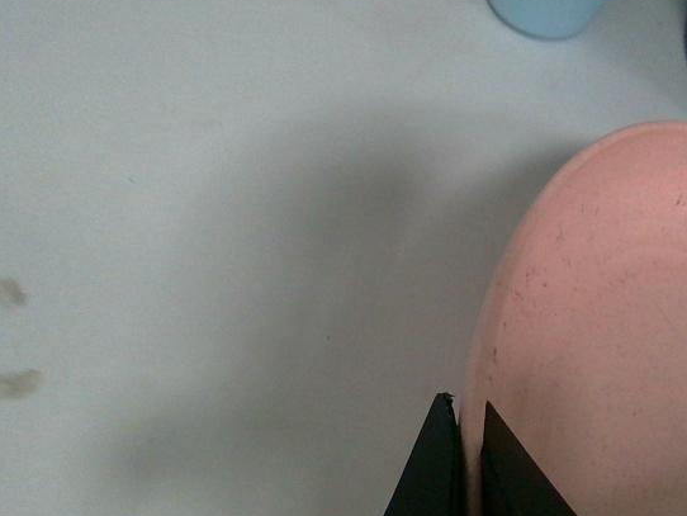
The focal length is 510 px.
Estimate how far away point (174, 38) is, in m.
0.218
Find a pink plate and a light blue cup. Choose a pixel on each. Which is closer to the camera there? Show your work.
Pink plate: at (642, 351), depth ≈ 14.7 cm
Light blue cup: at (544, 9), depth ≈ 23.3 cm
Compare the depths: 14.7 < 23.3
Closer to the camera: pink plate
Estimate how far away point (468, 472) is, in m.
0.084
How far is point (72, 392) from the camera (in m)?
0.158
